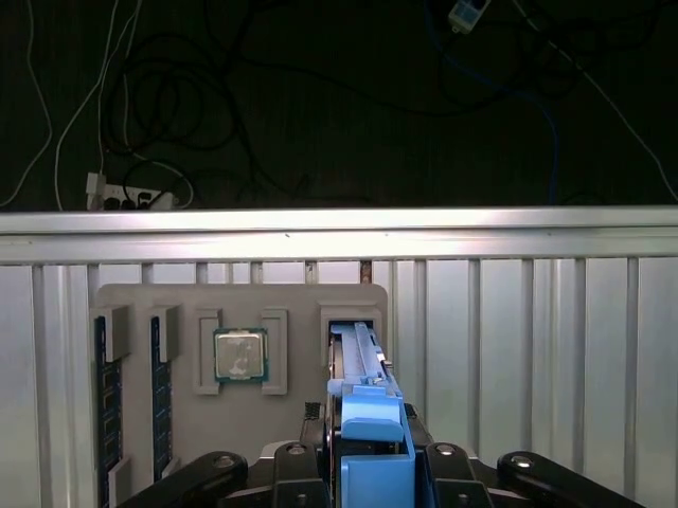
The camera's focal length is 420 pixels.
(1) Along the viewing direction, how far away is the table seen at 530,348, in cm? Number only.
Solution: 31.2
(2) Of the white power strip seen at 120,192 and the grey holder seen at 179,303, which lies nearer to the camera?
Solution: grey holder
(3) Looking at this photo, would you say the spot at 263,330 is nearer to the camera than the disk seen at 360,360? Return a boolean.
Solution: false
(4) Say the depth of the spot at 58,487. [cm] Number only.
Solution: 30.9
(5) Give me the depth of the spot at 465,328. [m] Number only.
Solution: 0.311
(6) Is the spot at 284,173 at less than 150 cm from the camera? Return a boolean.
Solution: true
